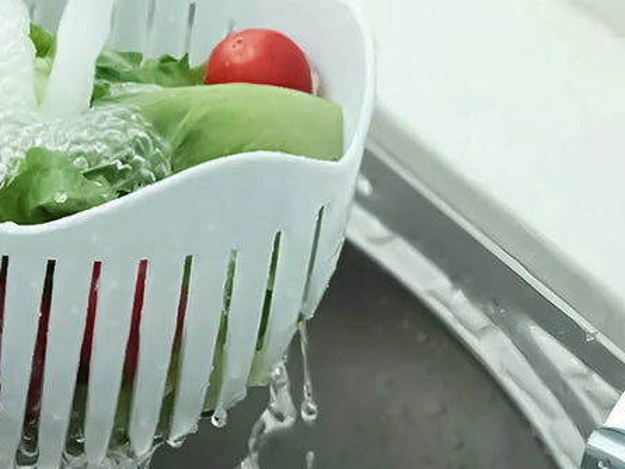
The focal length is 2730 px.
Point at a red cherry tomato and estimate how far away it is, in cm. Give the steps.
Location: (259, 60)
Edge pixels: (209, 56), (308, 66)
Apparent size = √((308 − 209)² + (66 − 56)²) = 100 px
Real size ≈ 2.9 cm
Depth = focal length × real size ÷ apparent size = 2730 × 2.9 ÷ 100 = 79.2 cm
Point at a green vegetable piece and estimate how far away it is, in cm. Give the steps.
Location: (240, 121)
Edge pixels: (114, 98), (344, 129)
Apparent size = √((344 − 114)² + (129 − 98)²) = 232 px
Real size ≈ 6.5 cm
Depth = focal length × real size ÷ apparent size = 2730 × 6.5 ÷ 232 = 76.5 cm
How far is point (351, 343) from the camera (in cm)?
95.0
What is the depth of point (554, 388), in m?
0.866
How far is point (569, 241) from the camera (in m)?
0.877
